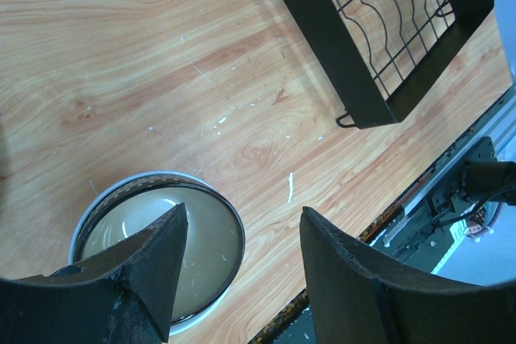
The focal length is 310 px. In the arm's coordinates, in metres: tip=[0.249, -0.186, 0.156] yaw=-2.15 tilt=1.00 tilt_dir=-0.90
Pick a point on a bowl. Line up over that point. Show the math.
Bowl: pixel (145, 195)
Going straight down, the gripper lands at: (201, 203)
Error right in the image ≈ -0.036 m
Error up in the image ≈ 0.006 m
Image right, in the arm's axes = (cos(yaw), sin(yaw)) = (cos(-2.15), sin(-2.15)) = (-0.547, -0.837)
Image up, in the arm's axes = (-sin(yaw), cos(yaw)) = (0.837, -0.547)
Move = error right × image right + error up × image up = -0.036 × (-0.547, -0.837) + 0.006 × (0.837, -0.547) = (0.025, 0.027) m
New position = tip + move = (0.249, -0.186) + (0.025, 0.027) = (0.274, -0.159) m
Distance to move = √(0.025² + 0.027²) = 0.037 m
Lined up to begin with (within 0.02 m)? 0.037 ≥ 0.02, so no
